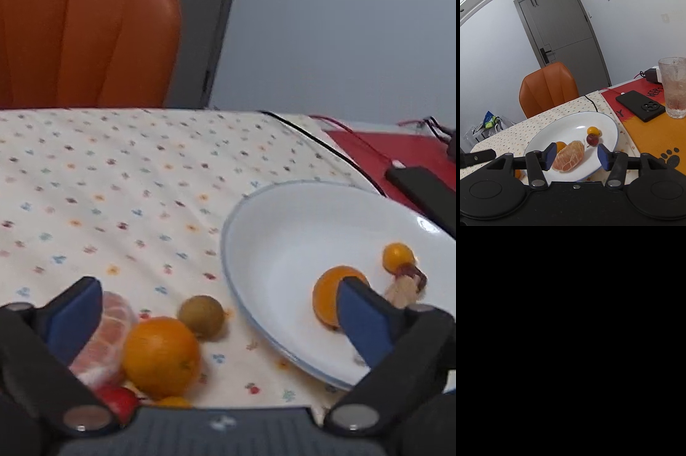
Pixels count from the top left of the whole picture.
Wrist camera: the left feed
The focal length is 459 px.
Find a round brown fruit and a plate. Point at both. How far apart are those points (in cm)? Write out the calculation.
Round brown fruit: at (203, 317), depth ≈ 25.8 cm
Plate: at (289, 232), depth ≈ 34.9 cm
Difference across the image ≈ 7.4 cm
Depth difference = 34.9 − 25.8 = 9.1 cm
Straight-line distance = √(difference across the image² + depth difference²) = √(7.4² + 9.1²) = 11.7 cm
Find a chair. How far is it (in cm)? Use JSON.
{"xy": [61, 23], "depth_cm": 88.0}
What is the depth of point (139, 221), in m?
0.349
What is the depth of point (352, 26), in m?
1.221
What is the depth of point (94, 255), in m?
0.302
